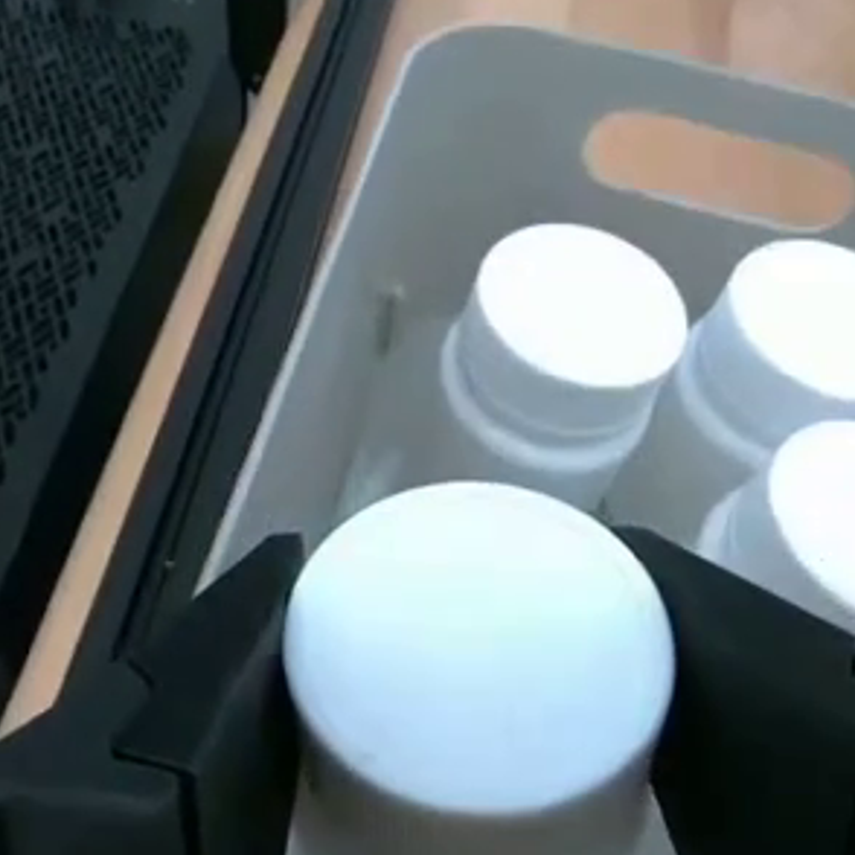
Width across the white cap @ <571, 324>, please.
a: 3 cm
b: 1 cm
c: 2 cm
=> a: 3 cm
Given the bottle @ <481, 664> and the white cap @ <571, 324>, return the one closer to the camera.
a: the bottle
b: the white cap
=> a: the bottle
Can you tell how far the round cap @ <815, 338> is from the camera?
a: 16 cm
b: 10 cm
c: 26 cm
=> a: 16 cm
